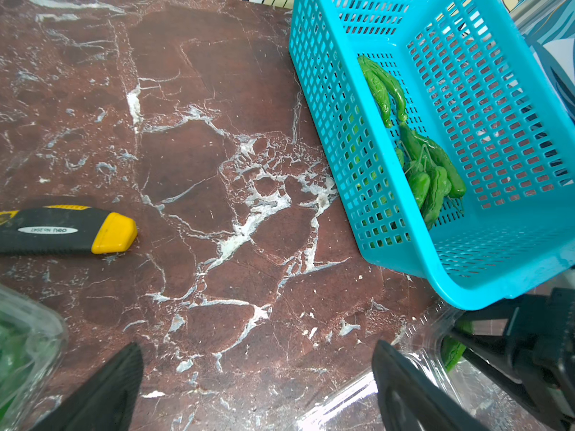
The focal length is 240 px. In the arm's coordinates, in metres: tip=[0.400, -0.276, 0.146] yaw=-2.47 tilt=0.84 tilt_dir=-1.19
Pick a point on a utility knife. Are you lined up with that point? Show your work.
Utility knife: at (31, 231)
Going straight down, the gripper lands at: (212, 324)
Error right in the image: about -0.138 m
Error up in the image: about 0.065 m
Image right, in the arm's axes = (cos(yaw), sin(yaw)) = (cos(-2.47), sin(-2.47)) = (-0.783, -0.622)
Image up, in the arm's axes = (-sin(yaw), cos(yaw)) = (0.622, -0.783)
Move = error right * image right + error up * image up = -0.138 * (-0.783, -0.622) + 0.065 * (0.622, -0.783) = (0.148, 0.035) m
Target = tip + move = (0.400, -0.276) + (0.148, 0.035) = (0.548, -0.241) m
Distance to move = sqrt(0.148^2 + 0.035^2) = 0.152 m
Lined up (within 0.02 m)? 0.152 >= 0.02, so no
